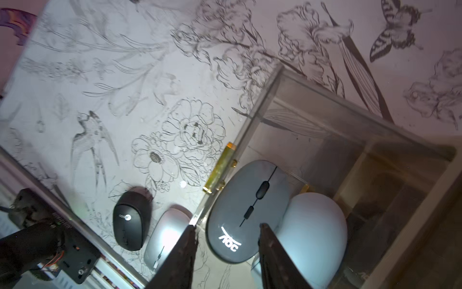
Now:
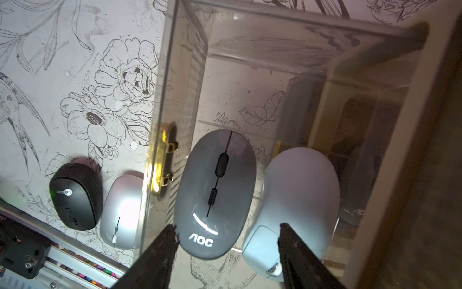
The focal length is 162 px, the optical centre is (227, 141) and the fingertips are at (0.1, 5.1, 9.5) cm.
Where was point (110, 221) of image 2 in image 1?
[155, 247]
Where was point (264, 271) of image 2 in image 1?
out of view
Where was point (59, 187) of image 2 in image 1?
[121, 211]
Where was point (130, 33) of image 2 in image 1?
[195, 96]
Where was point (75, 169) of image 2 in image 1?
[134, 198]
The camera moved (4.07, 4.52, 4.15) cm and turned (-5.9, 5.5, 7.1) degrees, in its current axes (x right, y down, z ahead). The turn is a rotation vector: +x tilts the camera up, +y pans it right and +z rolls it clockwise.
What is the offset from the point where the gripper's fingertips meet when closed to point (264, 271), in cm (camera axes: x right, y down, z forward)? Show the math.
Match in image 1: out of view, so can't triangulate
Estimated depth ≈ 13.0 cm
Right of the camera ≈ 3.0 cm
Down from the camera ≈ 9.7 cm
From the fingertips = (right, down, depth) - fingertips = (3.0, 9.7, 13.0) - (0.1, 5.1, 9.5) = (2.9, 4.6, 3.5) cm
Would the fingertips close on that exact spot? no
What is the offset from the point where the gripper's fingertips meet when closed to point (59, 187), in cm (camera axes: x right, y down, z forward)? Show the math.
Match in image 1: (121, 211)
Lens distortion: small
Without the rotation = (121, 211) rotated by (5.9, -5.5, -7.1) degrees = (112, 210)
Shift in x = 112 - 59 = 53 px
Pixels from centre = 112 - 227 = -115 px
Depth = (focal length · move right - pixels from centre · move ahead) / shift = (162 · 4.07 - (-115) · 4.15) / 53 = (659.34 - (-477.25)) / 53 = 1136.59 / 53 = 21.4 cm
Right of the camera ≈ -22.1 cm
Down from the camera ≈ 5.6 cm
From the fingertips = (right, down, depth) - fingertips = (-22.1, 5.6, 21.4) - (0.1, 5.1, 9.5) = (-22.2, 0.5, 11.9) cm
Would the fingertips close on that exact spot? no
